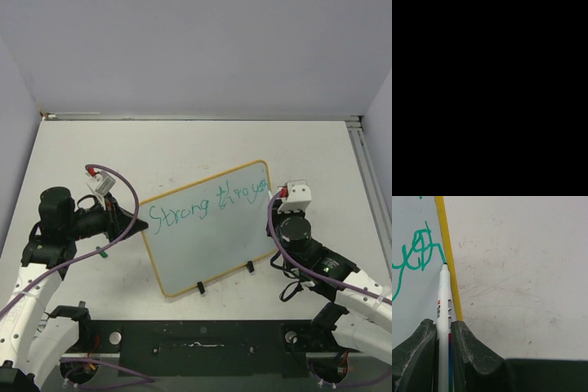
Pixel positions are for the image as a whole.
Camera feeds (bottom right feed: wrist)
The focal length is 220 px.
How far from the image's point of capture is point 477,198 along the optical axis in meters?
0.463

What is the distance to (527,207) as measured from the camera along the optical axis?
1.549 ft

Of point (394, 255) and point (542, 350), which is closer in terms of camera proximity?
point (394, 255)

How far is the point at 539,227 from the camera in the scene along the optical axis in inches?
17.79

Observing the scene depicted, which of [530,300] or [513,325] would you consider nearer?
[513,325]

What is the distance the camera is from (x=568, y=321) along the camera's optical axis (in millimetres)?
369

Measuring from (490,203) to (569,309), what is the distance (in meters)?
0.262

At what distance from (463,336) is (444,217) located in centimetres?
8.9

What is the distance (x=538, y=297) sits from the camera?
0.379m

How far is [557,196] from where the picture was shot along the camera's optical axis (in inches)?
19.79

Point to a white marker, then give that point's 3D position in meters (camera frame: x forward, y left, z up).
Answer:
(443, 298), at (0.140, 0.031, -0.003)

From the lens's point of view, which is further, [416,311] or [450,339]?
[416,311]

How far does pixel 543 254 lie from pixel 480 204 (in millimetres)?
167

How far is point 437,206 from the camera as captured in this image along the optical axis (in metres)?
0.144

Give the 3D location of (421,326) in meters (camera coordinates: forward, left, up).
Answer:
(0.118, 0.039, -0.018)

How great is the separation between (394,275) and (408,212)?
4.7cm

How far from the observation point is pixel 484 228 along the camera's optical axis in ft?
1.403

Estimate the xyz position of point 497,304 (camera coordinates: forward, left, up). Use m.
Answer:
(0.358, -0.010, -0.017)
